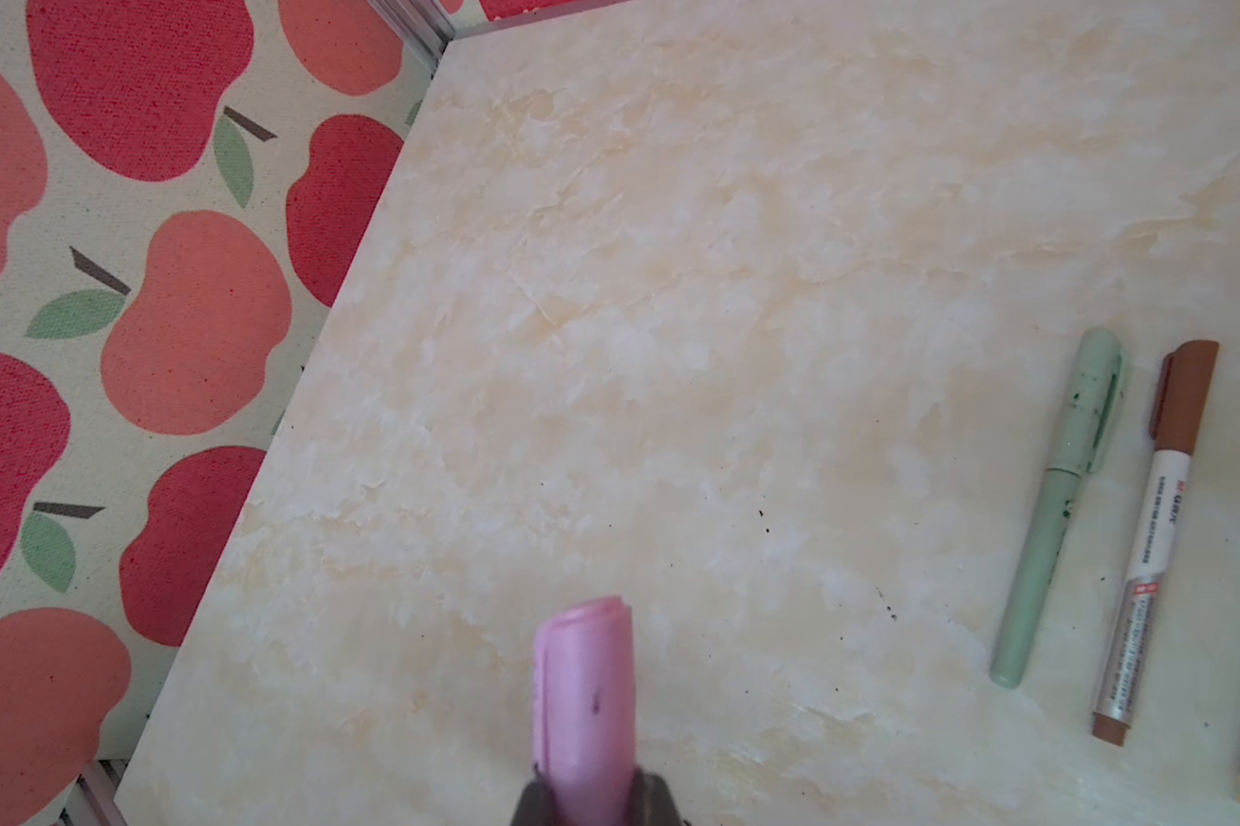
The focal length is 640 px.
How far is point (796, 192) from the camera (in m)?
0.364
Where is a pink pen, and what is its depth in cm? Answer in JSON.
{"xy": [584, 730], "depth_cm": 8.7}
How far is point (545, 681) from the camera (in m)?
0.089
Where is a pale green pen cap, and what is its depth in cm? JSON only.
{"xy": [1097, 391], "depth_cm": 24.9}
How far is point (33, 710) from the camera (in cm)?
52.6
